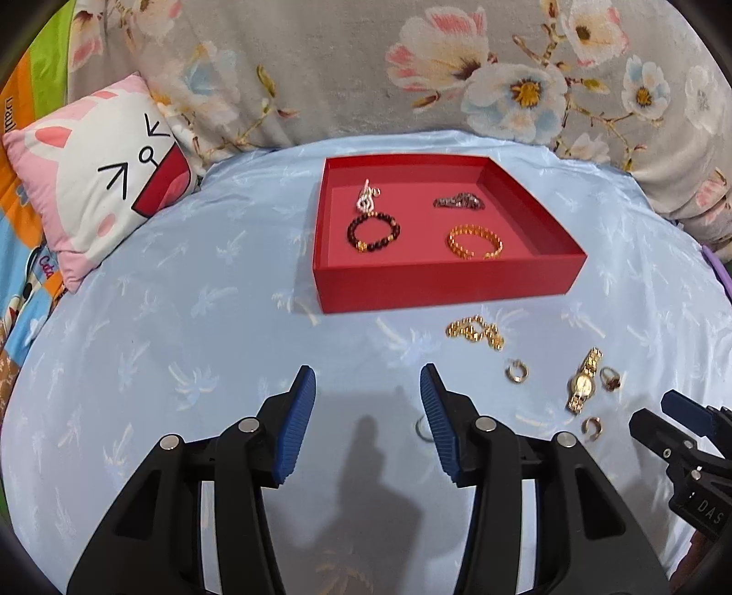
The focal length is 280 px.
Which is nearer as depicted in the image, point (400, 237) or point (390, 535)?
point (390, 535)

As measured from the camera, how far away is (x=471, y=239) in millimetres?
290

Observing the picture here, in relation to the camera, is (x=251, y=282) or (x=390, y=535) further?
(x=251, y=282)

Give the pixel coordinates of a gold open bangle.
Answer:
(476, 241)

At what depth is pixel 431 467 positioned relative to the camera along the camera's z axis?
0.140m

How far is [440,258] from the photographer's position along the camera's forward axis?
269 millimetres

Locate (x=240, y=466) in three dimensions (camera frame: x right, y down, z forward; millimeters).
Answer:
(-33, 44, 58)

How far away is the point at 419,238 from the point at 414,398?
0.177 meters

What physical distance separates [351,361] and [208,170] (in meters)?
0.558

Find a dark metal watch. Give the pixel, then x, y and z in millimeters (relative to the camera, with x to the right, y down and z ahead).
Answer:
[458,202], at (118, -122, 334)

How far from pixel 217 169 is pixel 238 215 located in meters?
0.255

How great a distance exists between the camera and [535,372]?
0.584 ft

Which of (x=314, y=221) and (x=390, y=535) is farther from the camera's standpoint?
(x=314, y=221)

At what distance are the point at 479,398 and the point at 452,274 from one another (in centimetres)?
9.1

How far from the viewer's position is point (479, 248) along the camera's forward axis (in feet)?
0.913

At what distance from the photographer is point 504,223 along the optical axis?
313mm

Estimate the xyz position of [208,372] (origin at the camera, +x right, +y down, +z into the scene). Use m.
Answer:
(-0.120, 0.058, 0.185)

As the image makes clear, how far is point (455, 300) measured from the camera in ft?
0.732

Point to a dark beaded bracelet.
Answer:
[373, 234]

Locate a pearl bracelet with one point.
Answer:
[366, 197]

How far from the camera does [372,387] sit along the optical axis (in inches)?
7.06
